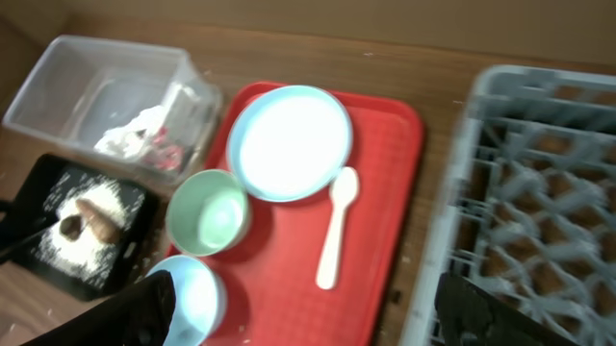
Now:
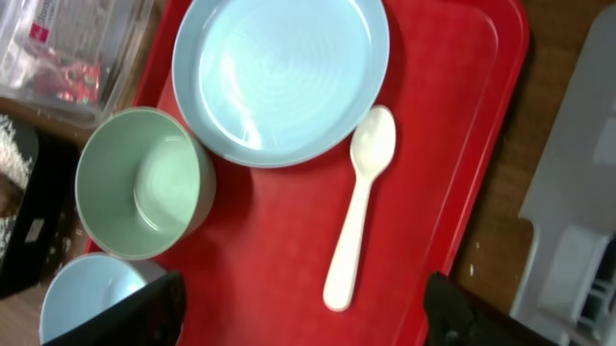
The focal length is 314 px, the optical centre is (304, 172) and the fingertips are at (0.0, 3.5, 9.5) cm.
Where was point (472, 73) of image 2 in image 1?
[396, 148]
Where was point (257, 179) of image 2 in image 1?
[275, 211]
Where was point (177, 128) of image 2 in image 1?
[232, 180]
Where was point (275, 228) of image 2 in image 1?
[287, 241]
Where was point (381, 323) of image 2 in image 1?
[354, 297]
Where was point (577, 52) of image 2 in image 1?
[449, 136]
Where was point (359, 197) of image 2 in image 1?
[337, 219]
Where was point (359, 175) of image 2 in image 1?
[336, 206]
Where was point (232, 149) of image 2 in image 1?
[261, 193]
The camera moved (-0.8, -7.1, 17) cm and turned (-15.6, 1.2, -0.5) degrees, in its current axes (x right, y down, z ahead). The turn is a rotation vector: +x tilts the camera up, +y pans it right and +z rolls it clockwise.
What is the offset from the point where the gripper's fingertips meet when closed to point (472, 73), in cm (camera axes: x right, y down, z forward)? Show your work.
In image 1: (396, 148)
Lens distortion: small
Without the rotation = (396, 148) rotated by (15.6, -1.2, 0.5) degrees = (395, 59)
Shift in x = 395 - 472 = -77 px
Pixels from centre = 395 - 304 = 91 px
Depth = (focal length · move right - pixels from centre · move ahead) / shift = (314 · (-0.8) - 91 · 17) / (-77) = (-251.2 - 1547) / (-77) = -1798.2 / (-77) = 23.4 cm
Right of the camera = (x - centre x) · depth / focal length = (472 - 304) · 23.4 / 314 = 12.5 cm
Down from the camera = (y - centre y) · depth / focal length = (73 - 172) · 23.4 / 314 = -7.4 cm
Offset = (right, down, depth) - fingertips = (12.5, -7.4, 23.4) - (0.0, 3.5, 9.5) = (12.5, -10.9, 13.9) cm
Would closing now pinch that exact spot? no
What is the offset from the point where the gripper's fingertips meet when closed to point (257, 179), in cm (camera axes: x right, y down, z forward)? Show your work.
In image 1: (275, 211)
Lens distortion: small
Without the rotation = (275, 211) rotated by (15.6, -1.2, 0.5) degrees = (268, 125)
Shift in y = 125 - 179 = -54 px
Pixels from centre = 125 - 172 = -47 px
Depth = (focal length · move down - pixels from centre · move ahead) / shift = (314 · (-7.1) - (-47) · 17) / (-54) = (-2229.4 - (-799)) / (-54) = -1430.4 / (-54) = 26.5 cm
Right of the camera = (x - centre x) · depth / focal length = (257 - 304) · 26.5 / 314 = -4.0 cm
Down from the camera = (y - centre y) · depth / focal length = (179 - 172) · 26.5 / 314 = 0.6 cm
Offset = (right, down, depth) - fingertips = (-4.0, 0.6, 26.5) - (0.0, 3.5, 9.5) = (-4.0, -2.9, 17.0) cm
Would closing now pinch that exact spot? no
